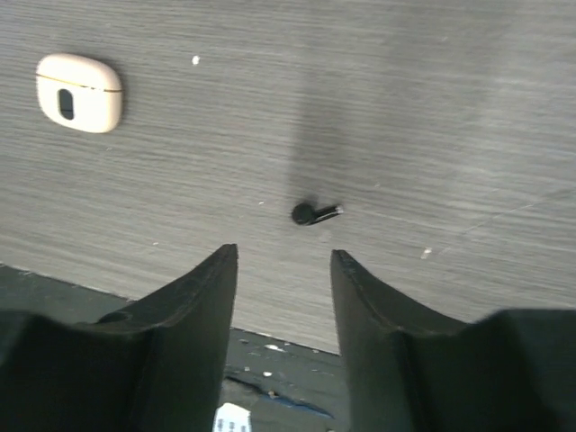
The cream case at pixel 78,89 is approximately 0.051 metres in width.
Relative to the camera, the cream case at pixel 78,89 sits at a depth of 0.210 metres.
